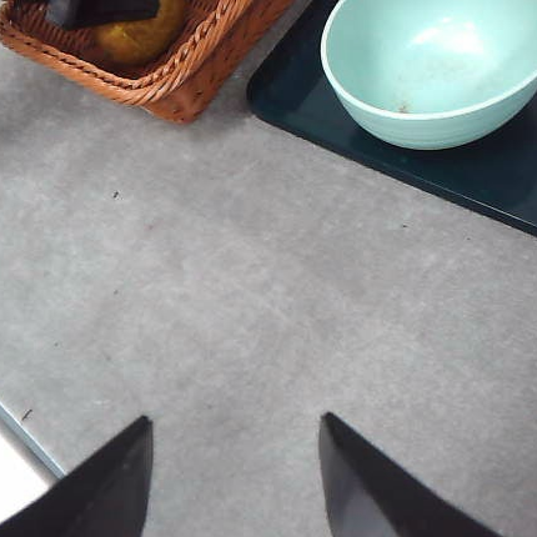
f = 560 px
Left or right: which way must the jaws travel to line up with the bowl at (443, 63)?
right
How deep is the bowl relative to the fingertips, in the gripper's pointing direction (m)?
0.269
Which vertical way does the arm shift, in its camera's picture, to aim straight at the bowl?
up
